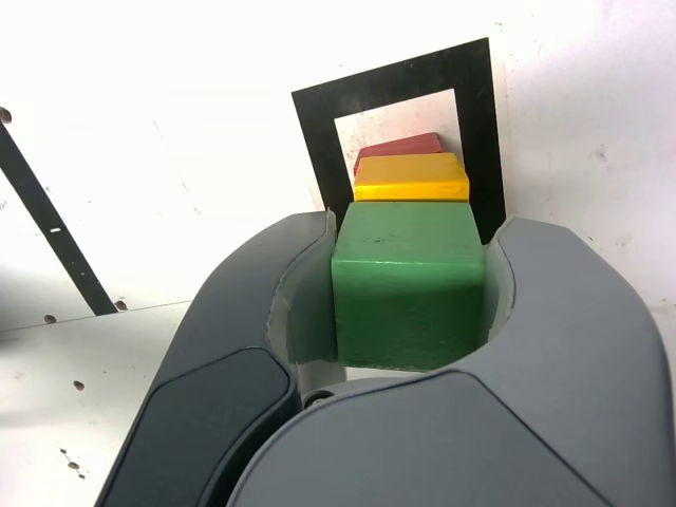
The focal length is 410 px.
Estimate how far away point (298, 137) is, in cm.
22.0
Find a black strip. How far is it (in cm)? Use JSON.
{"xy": [15, 166], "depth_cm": 24.9}
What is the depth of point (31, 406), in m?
0.36
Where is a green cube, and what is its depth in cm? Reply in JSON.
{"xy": [407, 263], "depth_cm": 10.4}
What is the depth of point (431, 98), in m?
0.20
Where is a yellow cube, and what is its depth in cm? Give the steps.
Position in the image: (433, 176)
Endpoints: (355, 177), (467, 177)
Span in pixels = 467 - 355 = 112 px
True span ≈ 3.9 cm
Depth = focal length · true span / span in pixels = 410 · 3.9 / 112 = 14.3 cm
